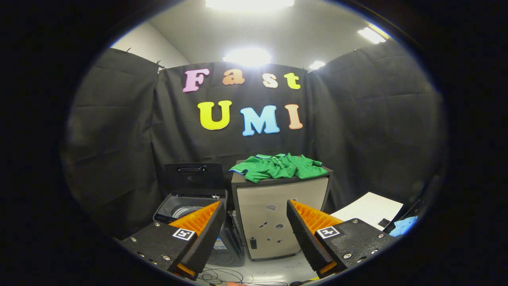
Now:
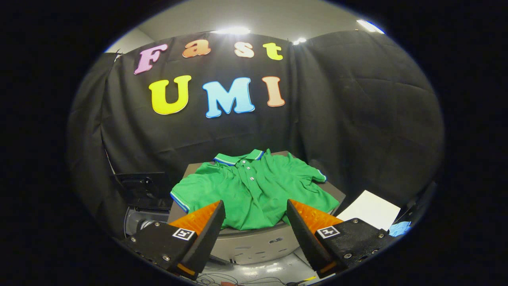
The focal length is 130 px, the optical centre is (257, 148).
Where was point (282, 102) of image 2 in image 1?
[301, 125]
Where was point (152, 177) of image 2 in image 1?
[208, 166]
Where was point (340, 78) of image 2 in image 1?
[344, 102]
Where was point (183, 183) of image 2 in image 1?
[238, 166]
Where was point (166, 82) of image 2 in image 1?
[212, 103]
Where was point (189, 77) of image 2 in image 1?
[230, 102]
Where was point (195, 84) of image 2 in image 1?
[235, 108]
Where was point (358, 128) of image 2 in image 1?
[359, 141]
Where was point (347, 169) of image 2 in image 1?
[354, 176]
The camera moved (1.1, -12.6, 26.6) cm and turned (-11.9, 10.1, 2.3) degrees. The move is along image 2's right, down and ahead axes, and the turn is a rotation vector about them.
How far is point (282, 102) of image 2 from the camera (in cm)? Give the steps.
In image 1: (301, 125)
Lens distortion: too large to triangulate
Estimated depth ≈ 99.7 cm
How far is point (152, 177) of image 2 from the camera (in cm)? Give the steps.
In image 1: (208, 166)
Lens distortion: too large to triangulate
Estimated depth ≈ 34.8 cm
